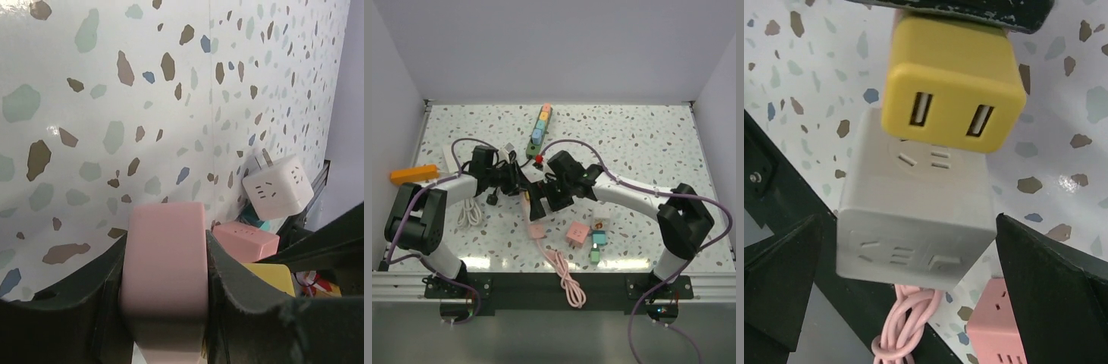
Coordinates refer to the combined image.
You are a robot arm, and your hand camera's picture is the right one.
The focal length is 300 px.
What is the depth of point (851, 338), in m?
0.379
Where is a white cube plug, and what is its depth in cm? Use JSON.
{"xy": [916, 204], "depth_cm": 10.5}
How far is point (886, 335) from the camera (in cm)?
28.0
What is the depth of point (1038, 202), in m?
0.204
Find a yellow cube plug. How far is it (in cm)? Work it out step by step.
Position in the image: (955, 76)
Edge pixels: (887, 73), (1025, 96)
Size in pixels = sqrt((1025 - 887)^2 + (96 - 73)^2) = 140 px
Physical size ≈ 3.8 cm
Distance = focal length * physical size / size in pixels = 300 * 3.8 / 140 = 8.1 cm
